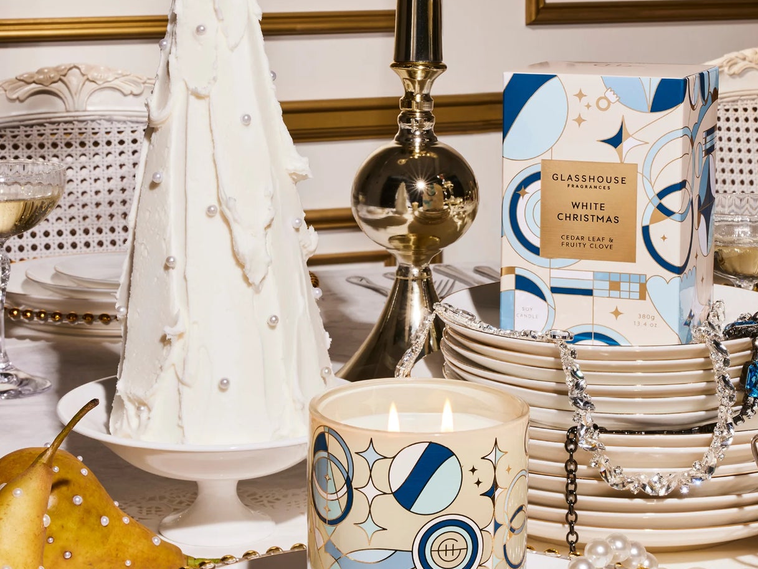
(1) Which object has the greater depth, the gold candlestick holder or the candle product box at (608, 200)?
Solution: gold candlestick holder
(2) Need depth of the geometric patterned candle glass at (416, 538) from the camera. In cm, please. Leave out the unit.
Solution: 68.7
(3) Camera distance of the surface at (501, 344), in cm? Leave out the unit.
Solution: 99.1
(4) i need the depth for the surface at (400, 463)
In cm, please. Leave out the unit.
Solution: 68.3
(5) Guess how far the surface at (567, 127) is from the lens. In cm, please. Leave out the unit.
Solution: 98.5
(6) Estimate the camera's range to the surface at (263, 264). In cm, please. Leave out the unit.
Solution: 95.6
